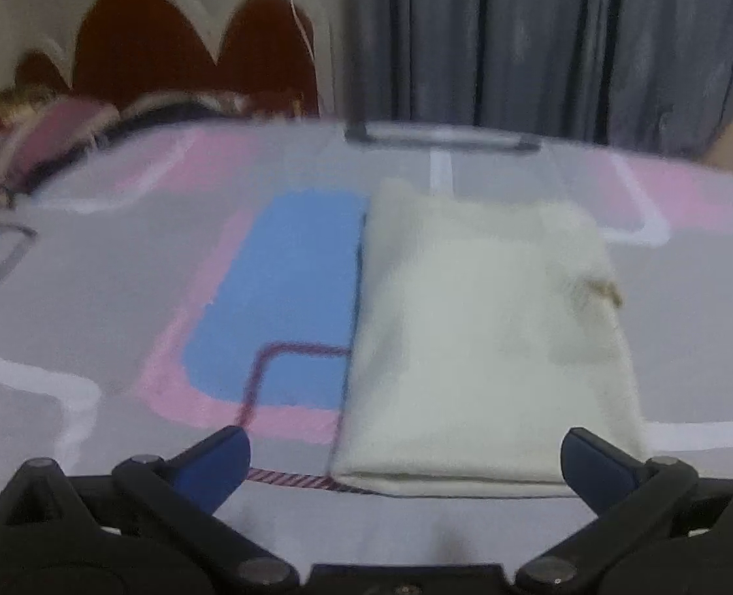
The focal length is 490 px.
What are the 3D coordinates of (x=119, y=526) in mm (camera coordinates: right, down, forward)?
(-53, 47, 85)

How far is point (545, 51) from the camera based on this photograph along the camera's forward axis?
3.943ft

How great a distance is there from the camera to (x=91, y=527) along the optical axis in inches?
2.55

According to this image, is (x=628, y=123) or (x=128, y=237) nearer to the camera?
(x=128, y=237)

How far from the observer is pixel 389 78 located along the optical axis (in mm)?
1324

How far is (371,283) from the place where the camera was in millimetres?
330

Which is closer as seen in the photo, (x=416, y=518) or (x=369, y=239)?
(x=416, y=518)

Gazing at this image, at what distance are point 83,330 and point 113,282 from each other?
0.188ft

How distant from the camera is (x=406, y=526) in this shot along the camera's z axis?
240mm

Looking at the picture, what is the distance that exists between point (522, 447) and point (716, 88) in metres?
1.418

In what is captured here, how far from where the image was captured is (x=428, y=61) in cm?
124.8

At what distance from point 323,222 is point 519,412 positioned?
0.908 feet

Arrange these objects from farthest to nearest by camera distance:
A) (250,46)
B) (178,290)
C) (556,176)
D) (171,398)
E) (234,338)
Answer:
(250,46), (556,176), (178,290), (234,338), (171,398)

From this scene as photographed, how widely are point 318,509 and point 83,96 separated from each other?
6.020 feet

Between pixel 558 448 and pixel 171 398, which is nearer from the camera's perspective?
pixel 558 448

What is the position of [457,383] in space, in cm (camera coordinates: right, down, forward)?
(5.0, 4.7, 26.4)

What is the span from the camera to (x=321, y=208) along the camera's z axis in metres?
0.479

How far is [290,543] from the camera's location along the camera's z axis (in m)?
0.235

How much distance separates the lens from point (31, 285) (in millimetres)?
394

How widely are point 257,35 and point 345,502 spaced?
145.1 centimetres

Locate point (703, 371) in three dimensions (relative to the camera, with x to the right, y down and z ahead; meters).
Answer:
(0.250, 0.054, 0.297)

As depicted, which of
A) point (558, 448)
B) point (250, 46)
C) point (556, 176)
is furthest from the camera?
point (250, 46)

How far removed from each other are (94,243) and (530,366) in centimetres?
42.1
